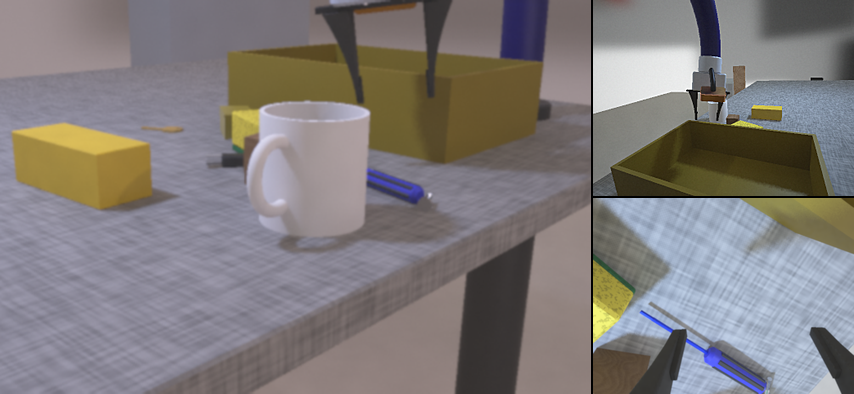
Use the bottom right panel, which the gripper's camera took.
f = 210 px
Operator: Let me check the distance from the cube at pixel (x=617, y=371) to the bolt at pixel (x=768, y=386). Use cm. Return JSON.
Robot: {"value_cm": 13.5}
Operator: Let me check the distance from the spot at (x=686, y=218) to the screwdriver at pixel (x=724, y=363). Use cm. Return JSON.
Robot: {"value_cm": 11.6}
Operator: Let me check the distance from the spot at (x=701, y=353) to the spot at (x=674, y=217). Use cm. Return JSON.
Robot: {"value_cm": 11.4}
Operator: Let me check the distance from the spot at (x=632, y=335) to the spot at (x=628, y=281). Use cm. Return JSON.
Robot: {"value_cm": 4.6}
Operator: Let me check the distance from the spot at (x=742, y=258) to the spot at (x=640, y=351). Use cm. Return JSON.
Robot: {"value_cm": 11.3}
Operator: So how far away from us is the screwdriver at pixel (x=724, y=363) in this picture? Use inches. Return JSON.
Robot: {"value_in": 6.9}
